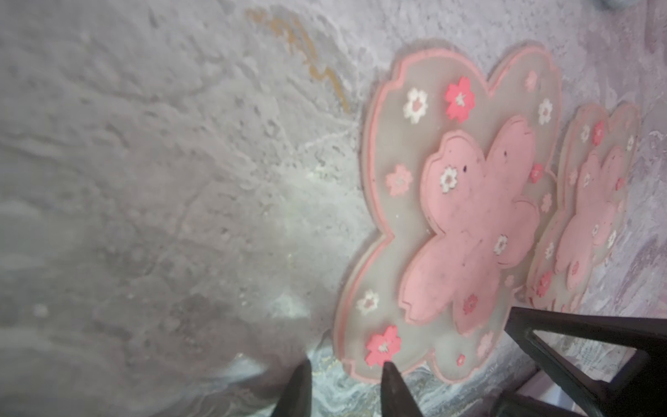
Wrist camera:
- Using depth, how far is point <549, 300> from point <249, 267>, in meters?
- Roughly 0.209 m.
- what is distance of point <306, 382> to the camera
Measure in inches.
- Roughly 3.3 in.
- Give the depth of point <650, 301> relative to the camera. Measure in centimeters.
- Roughly 38.4 cm.
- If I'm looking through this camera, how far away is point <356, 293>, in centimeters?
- Roughly 9.8 cm.
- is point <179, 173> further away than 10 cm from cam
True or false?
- False.
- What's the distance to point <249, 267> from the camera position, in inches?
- Roughly 3.1 in.
